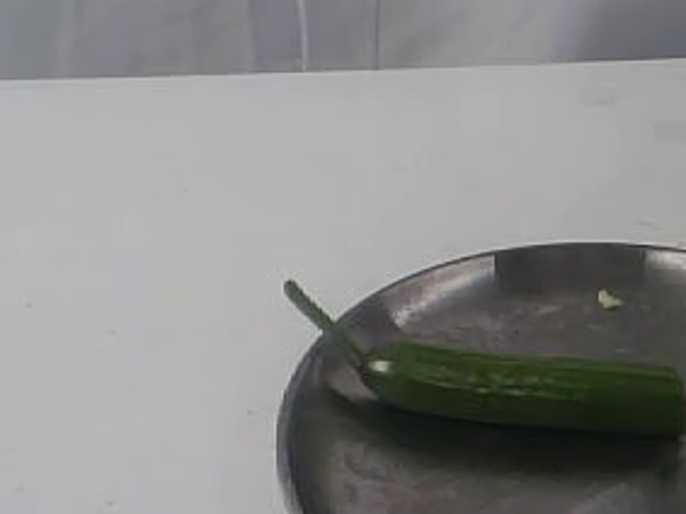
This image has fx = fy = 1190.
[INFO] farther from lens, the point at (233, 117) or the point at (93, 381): point at (233, 117)
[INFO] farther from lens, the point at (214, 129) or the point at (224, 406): point at (214, 129)
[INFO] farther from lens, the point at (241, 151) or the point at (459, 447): point at (241, 151)
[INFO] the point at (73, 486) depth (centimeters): 35.4
